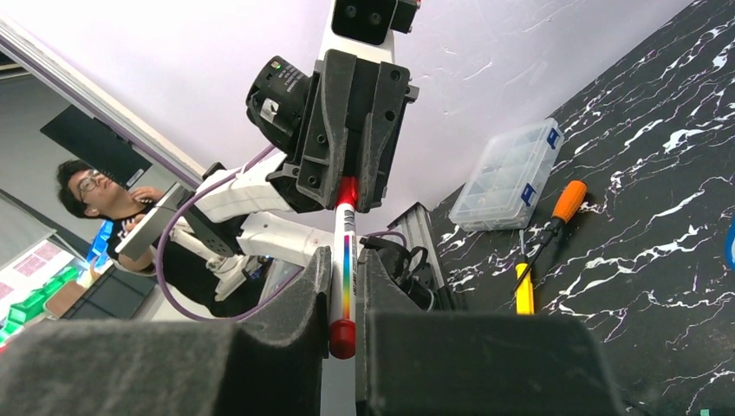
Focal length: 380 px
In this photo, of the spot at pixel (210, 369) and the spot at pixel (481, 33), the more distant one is the spot at pixel (481, 33).
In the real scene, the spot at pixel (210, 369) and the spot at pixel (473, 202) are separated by 61.9cm, point to point.
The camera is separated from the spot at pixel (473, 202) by 62.0cm.
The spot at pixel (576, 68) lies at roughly 70.3cm from the camera.
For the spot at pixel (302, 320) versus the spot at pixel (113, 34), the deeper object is the spot at pixel (113, 34).
